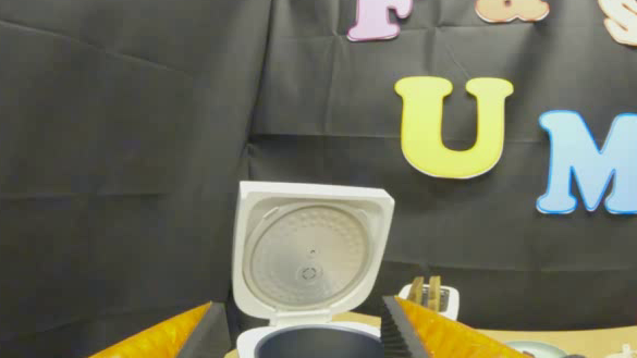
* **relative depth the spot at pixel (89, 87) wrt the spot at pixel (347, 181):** -15.0in
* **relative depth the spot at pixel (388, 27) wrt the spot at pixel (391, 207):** 20.9in
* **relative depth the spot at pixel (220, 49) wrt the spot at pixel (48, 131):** 20.2in
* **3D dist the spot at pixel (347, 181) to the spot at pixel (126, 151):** 26.1in
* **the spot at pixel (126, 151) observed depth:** 32.9in
